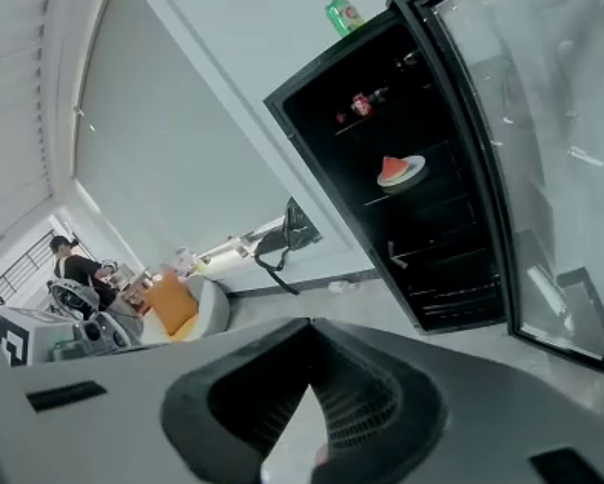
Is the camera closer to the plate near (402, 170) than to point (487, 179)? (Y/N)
N

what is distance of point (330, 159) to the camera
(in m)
0.588

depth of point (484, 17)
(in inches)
7.6

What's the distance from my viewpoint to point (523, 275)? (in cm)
50.7

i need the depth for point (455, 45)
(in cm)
24.9

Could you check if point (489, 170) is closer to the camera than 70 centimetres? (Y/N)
Y

